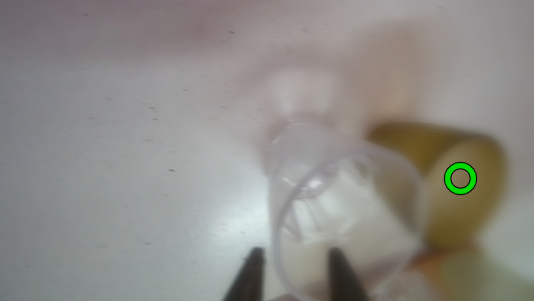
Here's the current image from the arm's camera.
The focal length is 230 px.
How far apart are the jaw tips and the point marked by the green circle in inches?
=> 6.2 inches.
